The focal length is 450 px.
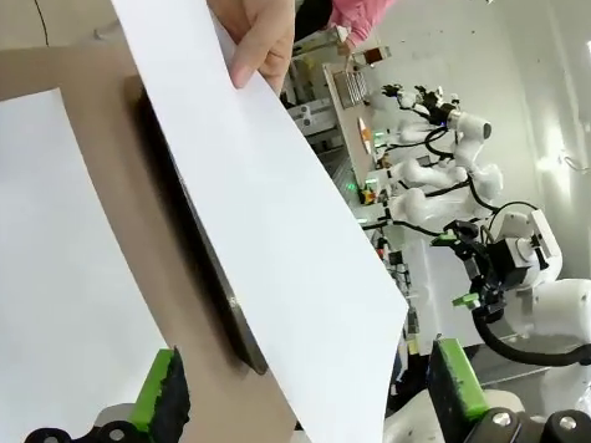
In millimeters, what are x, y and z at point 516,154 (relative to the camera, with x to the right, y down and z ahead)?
(2588, -759, 4783)

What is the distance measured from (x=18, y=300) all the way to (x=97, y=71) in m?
0.248

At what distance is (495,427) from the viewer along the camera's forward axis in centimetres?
8.9

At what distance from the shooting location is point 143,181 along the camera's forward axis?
17.75 inches

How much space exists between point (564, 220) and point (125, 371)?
4972 millimetres

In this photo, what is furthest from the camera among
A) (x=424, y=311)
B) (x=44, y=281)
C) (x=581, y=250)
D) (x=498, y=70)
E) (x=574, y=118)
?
(x=498, y=70)

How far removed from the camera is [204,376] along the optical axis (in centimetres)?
47.4

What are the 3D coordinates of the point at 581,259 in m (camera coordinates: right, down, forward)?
(2.937, 0.408, 3.967)

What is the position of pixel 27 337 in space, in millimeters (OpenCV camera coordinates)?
(-186, 83, 269)

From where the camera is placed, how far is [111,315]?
1.182 ft

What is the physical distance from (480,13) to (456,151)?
145.22 inches

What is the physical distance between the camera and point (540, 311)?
69.6cm

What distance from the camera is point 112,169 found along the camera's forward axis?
0.404 meters

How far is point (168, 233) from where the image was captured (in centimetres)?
47.5

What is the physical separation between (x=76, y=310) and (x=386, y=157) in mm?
3884

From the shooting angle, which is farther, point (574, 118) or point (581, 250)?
point (581, 250)

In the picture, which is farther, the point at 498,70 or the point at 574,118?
the point at 498,70

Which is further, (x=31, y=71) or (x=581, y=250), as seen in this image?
(x=581, y=250)

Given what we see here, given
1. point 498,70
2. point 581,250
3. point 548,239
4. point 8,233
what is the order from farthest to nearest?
1. point 498,70
2. point 581,250
3. point 548,239
4. point 8,233

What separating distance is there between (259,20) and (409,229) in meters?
2.266

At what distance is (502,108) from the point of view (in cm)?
473.2

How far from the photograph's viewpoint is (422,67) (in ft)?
16.214

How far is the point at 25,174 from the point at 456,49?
5.308m
